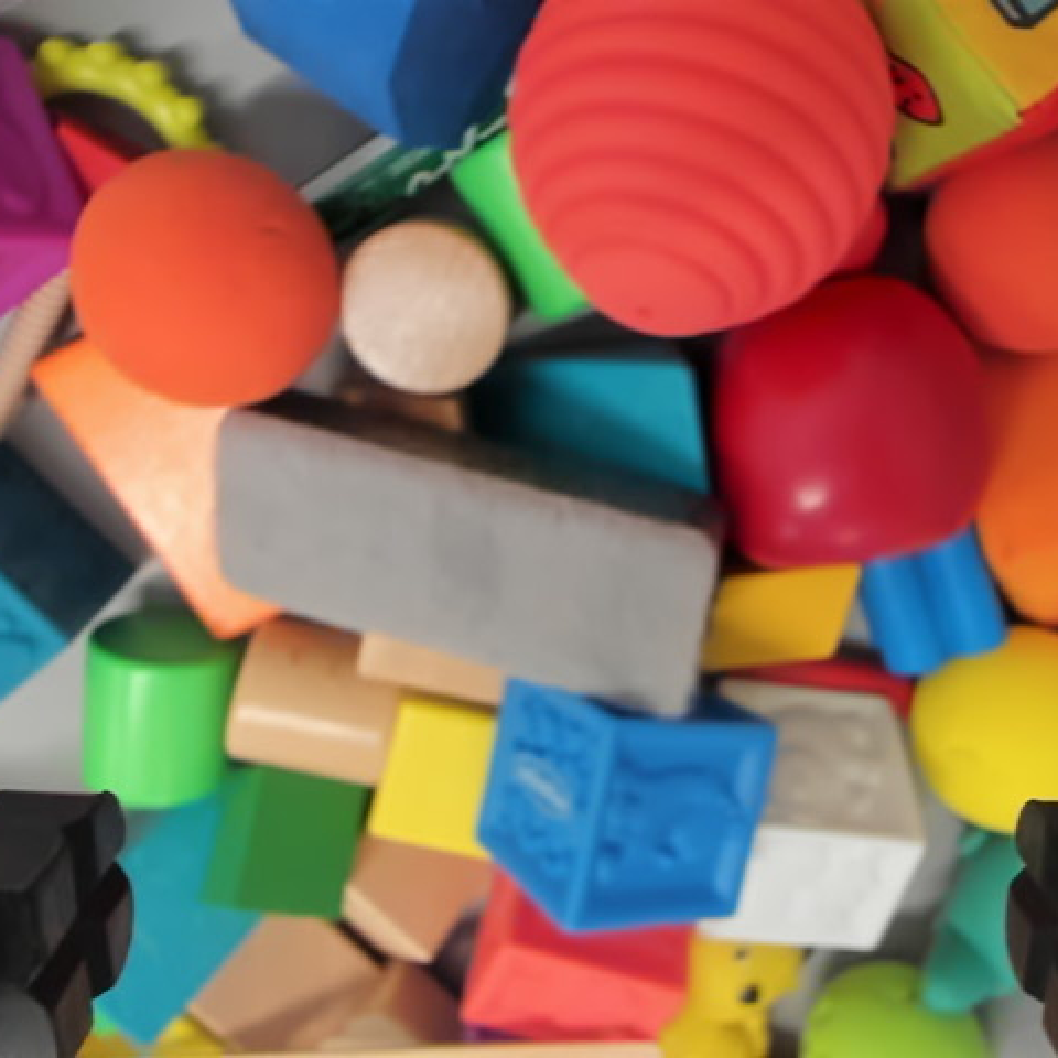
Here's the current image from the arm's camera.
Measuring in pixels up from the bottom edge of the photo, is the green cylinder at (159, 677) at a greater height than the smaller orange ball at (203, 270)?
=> no
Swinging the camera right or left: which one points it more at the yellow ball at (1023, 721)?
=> right
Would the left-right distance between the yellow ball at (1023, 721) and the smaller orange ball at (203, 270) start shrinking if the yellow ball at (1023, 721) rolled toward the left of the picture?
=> yes
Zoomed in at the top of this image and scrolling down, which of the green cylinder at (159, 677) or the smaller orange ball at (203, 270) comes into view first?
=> the smaller orange ball
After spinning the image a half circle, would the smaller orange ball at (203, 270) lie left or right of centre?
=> right
